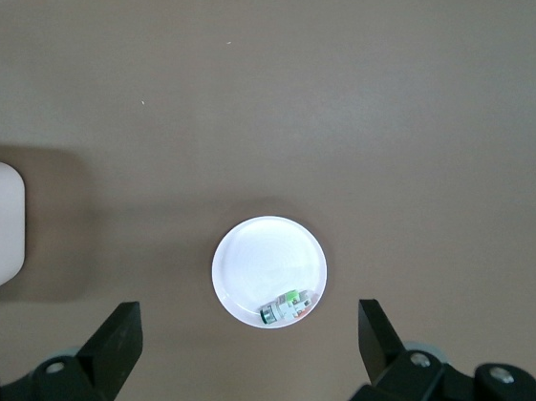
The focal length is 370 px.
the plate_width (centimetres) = 18.4
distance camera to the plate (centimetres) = 60.5
